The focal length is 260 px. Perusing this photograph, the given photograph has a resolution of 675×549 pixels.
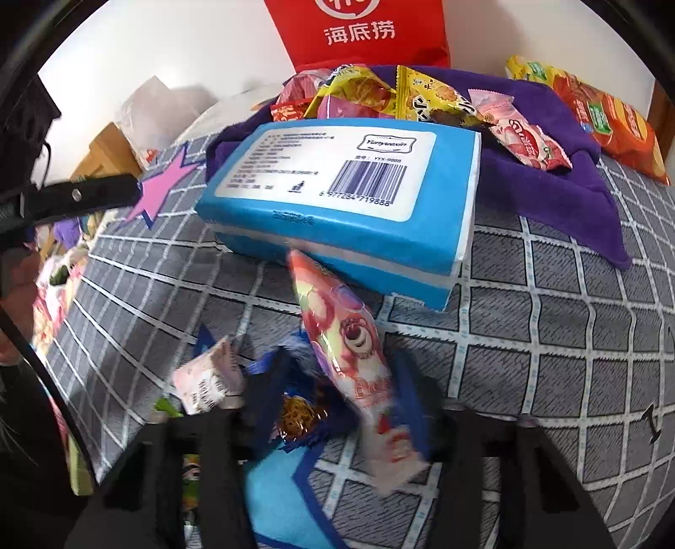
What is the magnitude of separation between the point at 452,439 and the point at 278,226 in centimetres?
11.4

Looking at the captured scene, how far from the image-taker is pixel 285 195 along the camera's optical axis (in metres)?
0.115

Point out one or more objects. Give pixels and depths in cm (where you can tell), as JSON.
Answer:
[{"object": "pink strawberry-bear snack packet", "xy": [354, 346], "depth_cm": 10.7}, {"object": "blue tissue pack", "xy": [337, 186], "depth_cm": 10.8}, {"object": "purple towel", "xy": [569, 168]}]

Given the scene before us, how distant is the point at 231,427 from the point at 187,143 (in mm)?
449

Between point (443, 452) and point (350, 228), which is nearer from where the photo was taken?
point (443, 452)

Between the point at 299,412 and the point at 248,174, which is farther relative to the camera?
the point at 248,174

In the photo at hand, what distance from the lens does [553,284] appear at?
0.393 ft

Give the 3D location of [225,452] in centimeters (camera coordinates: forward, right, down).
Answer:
(5.3, -3.1, 4.4)

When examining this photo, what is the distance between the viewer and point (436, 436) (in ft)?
0.212

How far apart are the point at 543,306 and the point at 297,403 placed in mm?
142

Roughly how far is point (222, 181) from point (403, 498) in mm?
199

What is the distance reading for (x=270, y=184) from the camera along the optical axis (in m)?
0.122

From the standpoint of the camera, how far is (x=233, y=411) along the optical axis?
6.9cm

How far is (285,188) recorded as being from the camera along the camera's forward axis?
11.7 centimetres

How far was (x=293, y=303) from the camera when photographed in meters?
0.152

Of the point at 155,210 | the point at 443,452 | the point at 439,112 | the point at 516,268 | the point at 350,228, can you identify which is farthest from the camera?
the point at 155,210

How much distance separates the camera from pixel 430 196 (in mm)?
95

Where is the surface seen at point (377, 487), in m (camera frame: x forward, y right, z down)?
(0.094, 0.016, 0.094)
